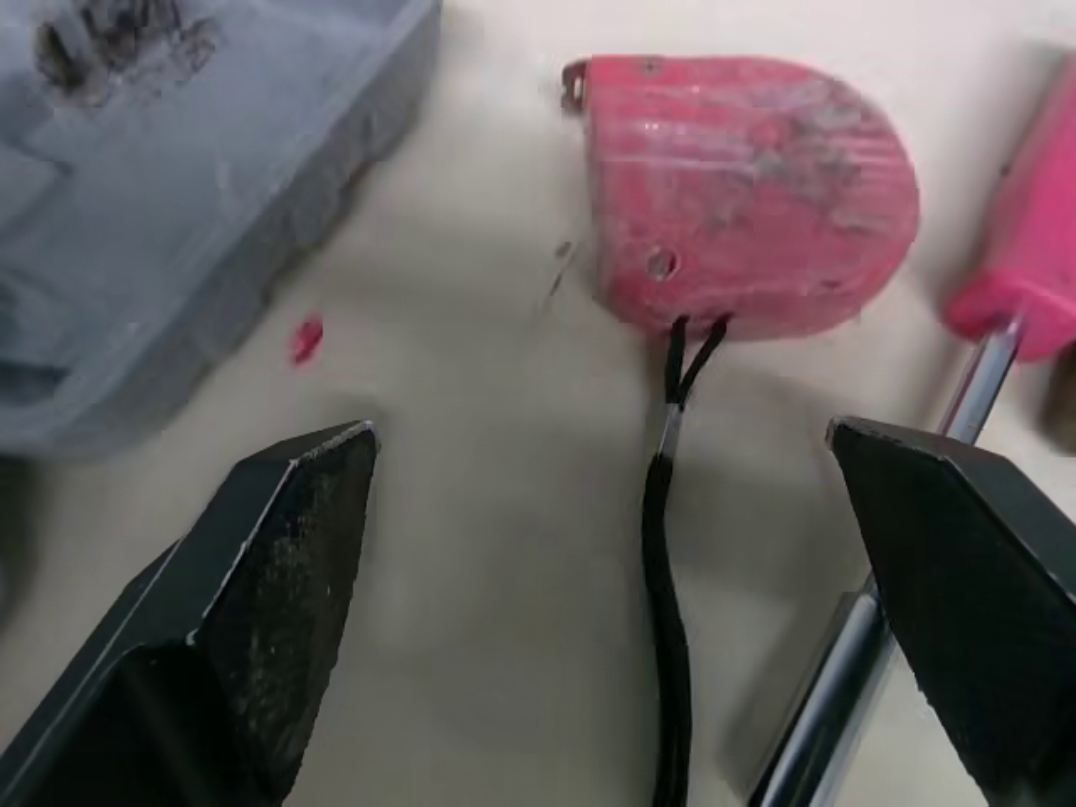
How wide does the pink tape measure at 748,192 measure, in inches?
For the pink tape measure at 748,192, the width is 2.4 in.

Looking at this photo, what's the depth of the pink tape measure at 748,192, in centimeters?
The z-distance from the camera to the pink tape measure at 748,192 is 12.2 cm.

